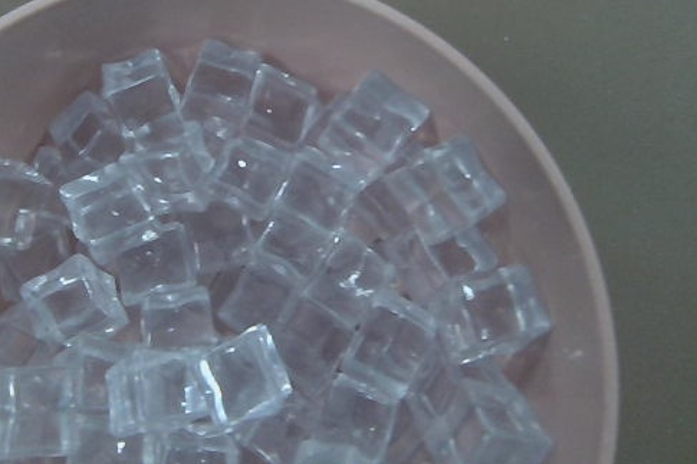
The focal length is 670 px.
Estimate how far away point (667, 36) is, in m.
0.282
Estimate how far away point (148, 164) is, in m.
0.207
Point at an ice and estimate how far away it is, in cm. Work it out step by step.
Position in the image: (71, 302)
Endpoints: (33, 317), (113, 286)
Apparent span = √((113 - 33)² + (317 - 286)²) = 86 px
True span ≈ 2.5 cm
Distance from the camera = focal length · true span / apparent span = 670 · 2.5 / 86 = 19.5 cm
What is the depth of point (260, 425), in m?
0.202
